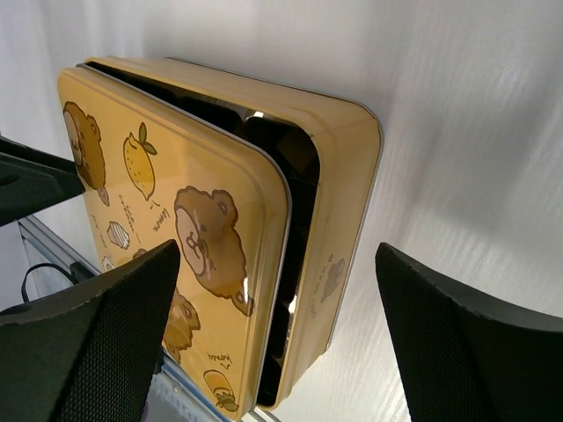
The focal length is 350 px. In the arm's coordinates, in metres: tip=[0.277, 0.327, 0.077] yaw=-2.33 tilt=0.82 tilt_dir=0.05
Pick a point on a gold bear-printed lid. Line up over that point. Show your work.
Gold bear-printed lid: at (164, 176)
Where the gripper would land: (276, 252)
Offset right in the image ~ -0.057 m
Offset up in the image ~ 0.028 m
Image right, in the arm's axes = (cos(yaw), sin(yaw)) = (cos(-2.33), sin(-2.33)) = (-0.688, -0.725)
Image up, in the arm's axes = (-sin(yaw), cos(yaw)) = (0.725, -0.688)
Move = offset right * image right + offset up * image up = -0.057 * (-0.688, -0.725) + 0.028 * (0.725, -0.688) = (0.060, 0.022) m
Target = tip + move = (0.277, 0.327) + (0.060, 0.022) = (0.337, 0.349) m
Length of the move = sqrt(0.060**2 + 0.022**2) = 0.064 m
Already lined up (within 0.02 m)? 0.064 >= 0.02, so no
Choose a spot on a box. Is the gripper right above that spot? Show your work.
Box: at (249, 170)
Where the gripper would land: (276, 252)
Offset right in the image ~ -0.002 m
Offset up in the image ~ 0.038 m
Image right, in the arm's axes = (cos(yaw), sin(yaw)) = (cos(-2.33), sin(-2.33)) = (-0.688, -0.725)
Image up, in the arm's axes = (-sin(yaw), cos(yaw)) = (0.725, -0.688)
Move = offset right * image right + offset up * image up = -0.002 * (-0.688, -0.725) + 0.038 * (0.725, -0.688) = (0.029, -0.025) m
Target = tip + move = (0.277, 0.327) + (0.029, -0.025) = (0.306, 0.302) m
Length of the move = sqrt(0.029**2 + (-0.025)**2) = 0.038 m
Lined up (within 0.02 m)? 0.038 >= 0.02, so no
